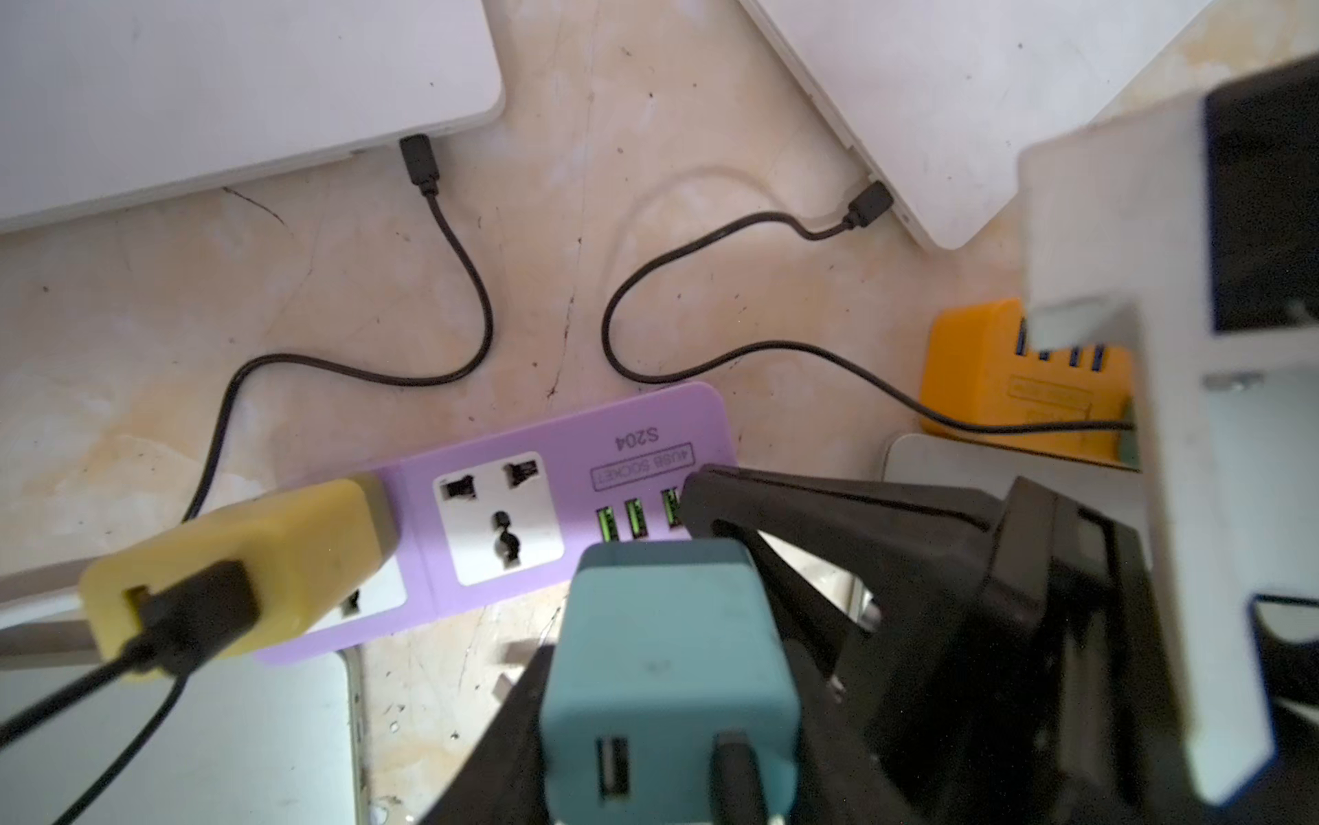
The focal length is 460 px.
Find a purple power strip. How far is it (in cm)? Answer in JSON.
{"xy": [625, 451], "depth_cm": 14.8}
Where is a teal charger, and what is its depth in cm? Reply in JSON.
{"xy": [670, 665], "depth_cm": 8.4}
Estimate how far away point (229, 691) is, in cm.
15.6
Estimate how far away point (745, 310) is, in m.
0.182
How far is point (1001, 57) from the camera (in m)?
0.173
